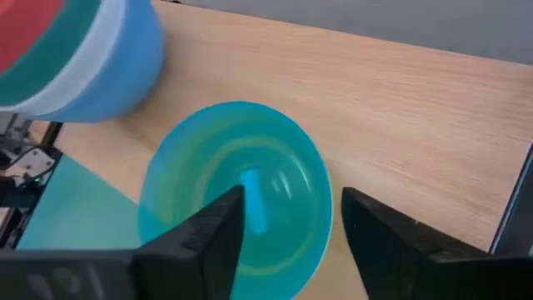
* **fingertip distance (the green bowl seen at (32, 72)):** 193 millimetres.
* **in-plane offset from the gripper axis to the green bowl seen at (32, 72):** Left: 167 millimetres and up: 43 millimetres.
